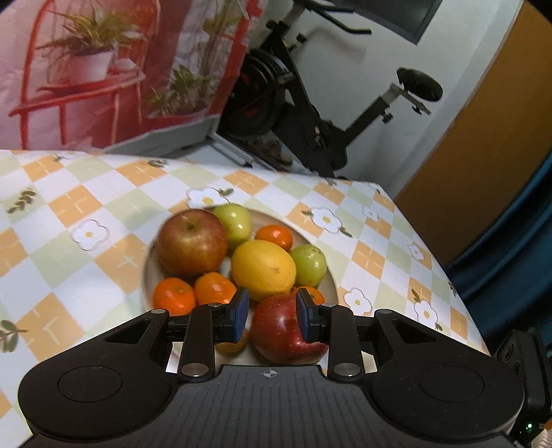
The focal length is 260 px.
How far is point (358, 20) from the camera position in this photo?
92.7 cm

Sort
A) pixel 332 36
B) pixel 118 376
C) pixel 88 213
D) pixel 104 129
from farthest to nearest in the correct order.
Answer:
pixel 332 36 > pixel 104 129 > pixel 88 213 > pixel 118 376

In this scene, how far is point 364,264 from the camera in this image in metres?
0.357

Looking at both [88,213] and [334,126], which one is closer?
[88,213]

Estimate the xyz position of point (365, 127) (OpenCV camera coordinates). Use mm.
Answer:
(405, -452, 982)

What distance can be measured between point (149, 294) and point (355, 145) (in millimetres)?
1372

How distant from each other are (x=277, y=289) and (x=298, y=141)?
43.35 inches

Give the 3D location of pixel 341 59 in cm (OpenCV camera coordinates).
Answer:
(36.8, -90.9, 109.3)

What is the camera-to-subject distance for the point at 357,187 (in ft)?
1.742

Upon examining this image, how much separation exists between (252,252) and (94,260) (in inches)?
6.29

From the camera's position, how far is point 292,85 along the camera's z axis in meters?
1.050

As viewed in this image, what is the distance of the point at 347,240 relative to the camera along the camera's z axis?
380mm

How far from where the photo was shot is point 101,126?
64.3 centimetres

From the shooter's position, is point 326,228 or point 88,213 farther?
point 326,228

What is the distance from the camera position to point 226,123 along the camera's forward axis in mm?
1294

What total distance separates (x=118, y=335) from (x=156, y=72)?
90.4 centimetres

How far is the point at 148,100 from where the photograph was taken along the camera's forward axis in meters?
0.750

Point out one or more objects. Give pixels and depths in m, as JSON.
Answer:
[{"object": "red apple", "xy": [281, 327], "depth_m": 0.180}, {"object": "exercise bike", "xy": [310, 113], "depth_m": 0.945}]
